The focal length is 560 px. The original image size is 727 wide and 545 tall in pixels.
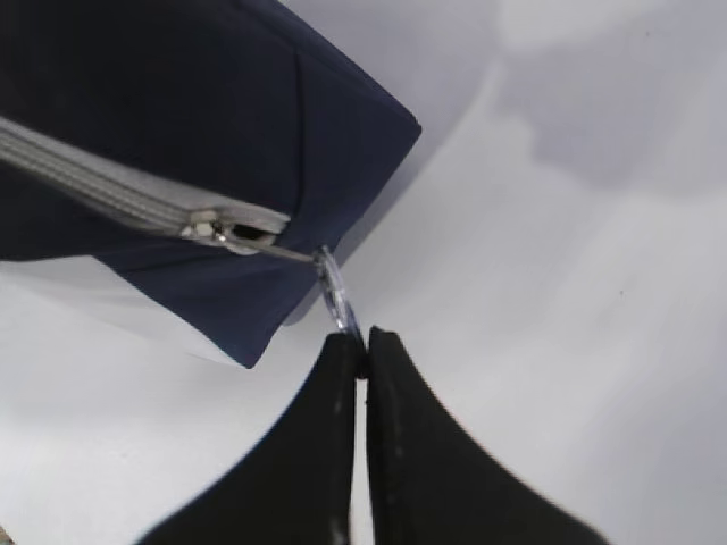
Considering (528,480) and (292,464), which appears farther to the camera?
(528,480)

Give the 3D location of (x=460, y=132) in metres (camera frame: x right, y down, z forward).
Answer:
(0.045, -0.057, 0.264)

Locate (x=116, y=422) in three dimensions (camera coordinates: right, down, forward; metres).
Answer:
(-0.128, 0.088, 0.288)

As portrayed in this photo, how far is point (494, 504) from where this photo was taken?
6.2 cm

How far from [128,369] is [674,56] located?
0.299 meters

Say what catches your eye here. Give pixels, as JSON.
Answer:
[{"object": "slider", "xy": [202, 228]}, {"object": "ring", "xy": [339, 296]}]

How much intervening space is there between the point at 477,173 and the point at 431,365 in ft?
0.298

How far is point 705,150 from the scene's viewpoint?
0.235 m

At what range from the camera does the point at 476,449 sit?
0.251 feet

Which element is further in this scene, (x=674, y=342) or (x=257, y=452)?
(x=674, y=342)

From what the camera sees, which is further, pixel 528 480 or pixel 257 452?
pixel 528 480

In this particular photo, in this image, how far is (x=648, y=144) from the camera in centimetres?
24.2

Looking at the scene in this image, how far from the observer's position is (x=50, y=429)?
11.70 inches

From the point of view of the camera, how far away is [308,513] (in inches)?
2.38

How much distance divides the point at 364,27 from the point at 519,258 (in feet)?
0.463

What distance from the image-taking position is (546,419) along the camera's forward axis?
0.235 m

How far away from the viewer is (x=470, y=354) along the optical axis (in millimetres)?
247

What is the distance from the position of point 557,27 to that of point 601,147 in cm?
6.1
